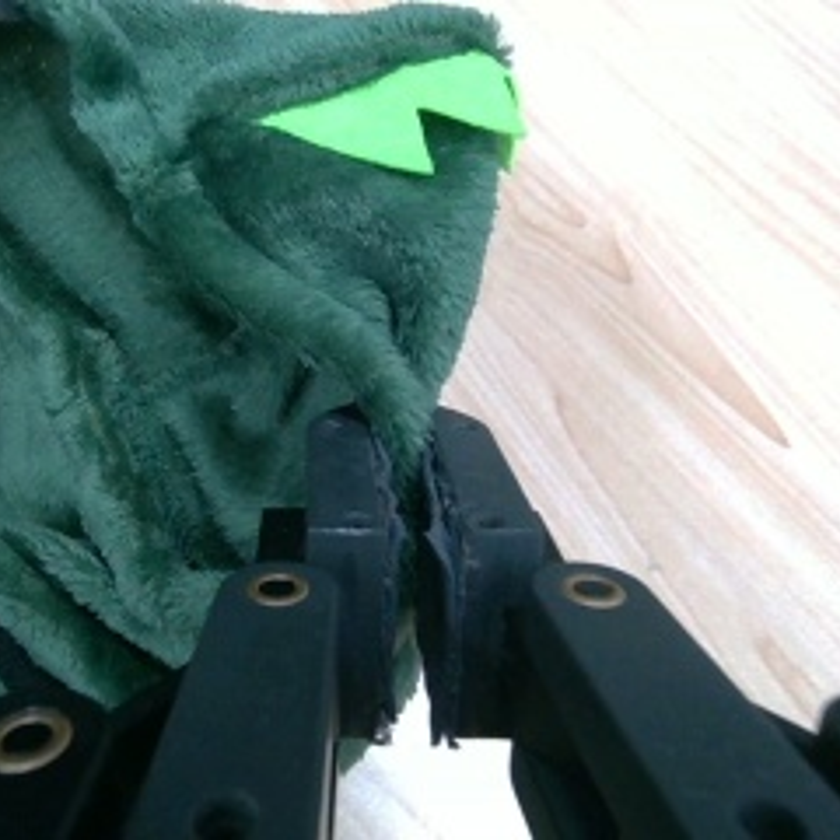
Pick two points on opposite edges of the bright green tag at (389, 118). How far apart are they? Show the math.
Physical size ≈ 3.3 cm
Endpoints: (275, 129), (516, 107)
Size in pixels = sqrt((516 - 275)^2 + (129 - 107)^2) = 242 px
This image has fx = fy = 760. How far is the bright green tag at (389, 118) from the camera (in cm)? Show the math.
Depth = focal length * physical size / size in pixels = 760 * 3.3 / 242 = 10.4 cm
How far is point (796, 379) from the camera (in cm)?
24.8
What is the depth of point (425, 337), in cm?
10.3
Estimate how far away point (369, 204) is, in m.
0.101
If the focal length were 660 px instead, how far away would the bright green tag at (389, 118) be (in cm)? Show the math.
Depth = focal length * physical size / size in pixels = 660 * 3.3 / 242 = 9.0 cm
